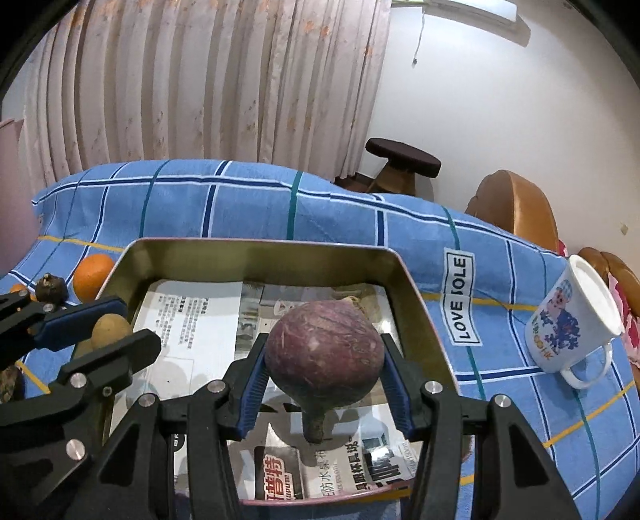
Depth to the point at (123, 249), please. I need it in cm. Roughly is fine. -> 19cm.
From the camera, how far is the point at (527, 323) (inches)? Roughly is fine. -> 8in.
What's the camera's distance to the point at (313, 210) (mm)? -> 198mm.
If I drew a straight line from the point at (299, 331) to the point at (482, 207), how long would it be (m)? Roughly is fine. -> 1.69m.
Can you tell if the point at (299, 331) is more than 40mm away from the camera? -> Yes.
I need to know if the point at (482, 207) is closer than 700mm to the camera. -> No.
